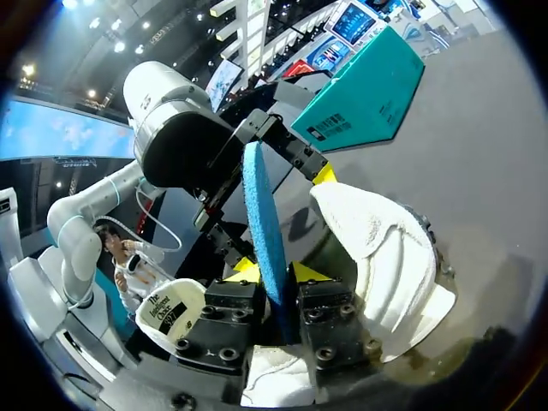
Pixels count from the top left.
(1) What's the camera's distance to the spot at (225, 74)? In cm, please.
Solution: 537.2
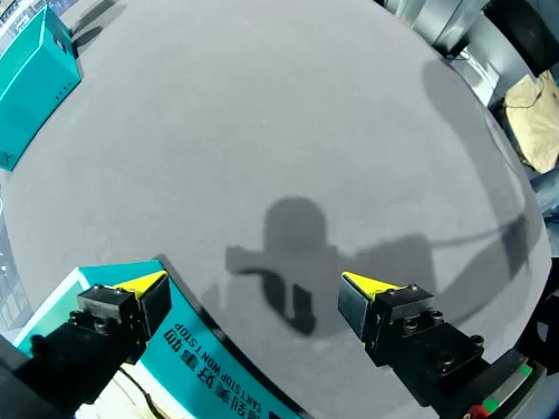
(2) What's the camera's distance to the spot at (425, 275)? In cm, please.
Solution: 27.0
